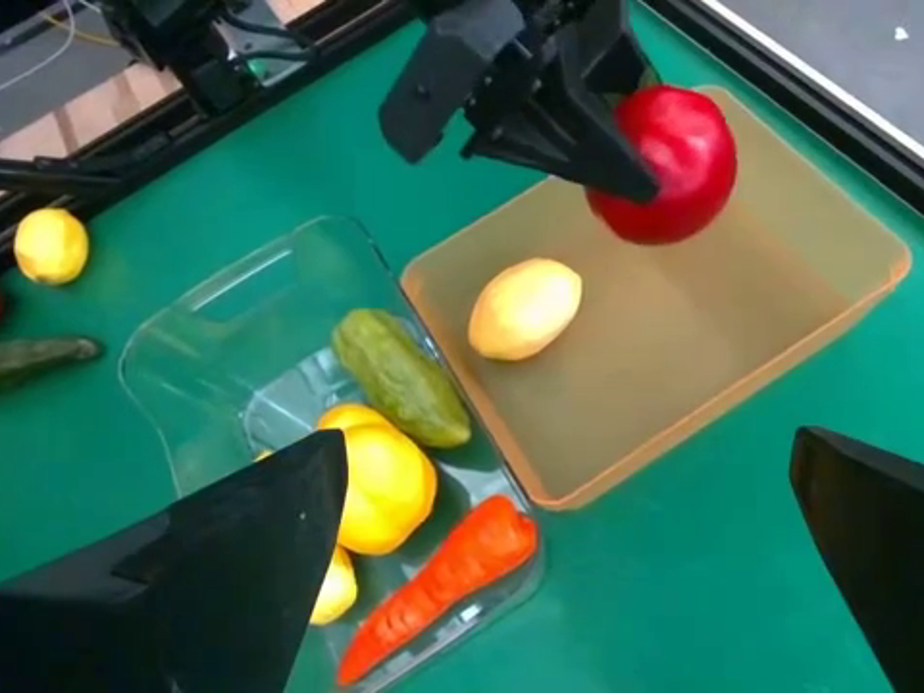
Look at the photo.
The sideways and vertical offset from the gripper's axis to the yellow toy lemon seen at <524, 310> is 1cm left and 6cm down.
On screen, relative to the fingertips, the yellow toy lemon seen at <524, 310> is higher.
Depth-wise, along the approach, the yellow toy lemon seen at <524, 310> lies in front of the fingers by 28cm.
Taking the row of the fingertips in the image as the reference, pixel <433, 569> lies below it.
